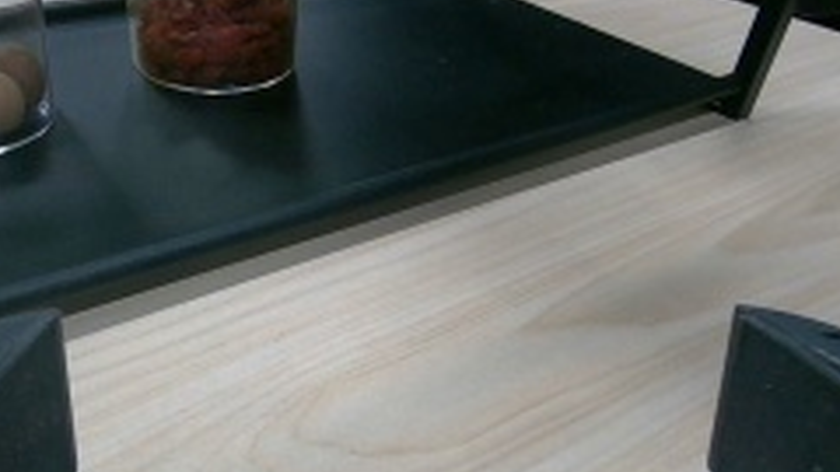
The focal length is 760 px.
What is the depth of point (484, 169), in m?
0.250
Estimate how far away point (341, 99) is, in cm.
29.1
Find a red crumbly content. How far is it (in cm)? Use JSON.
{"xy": [215, 33], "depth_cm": 27.6}
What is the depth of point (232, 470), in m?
0.158
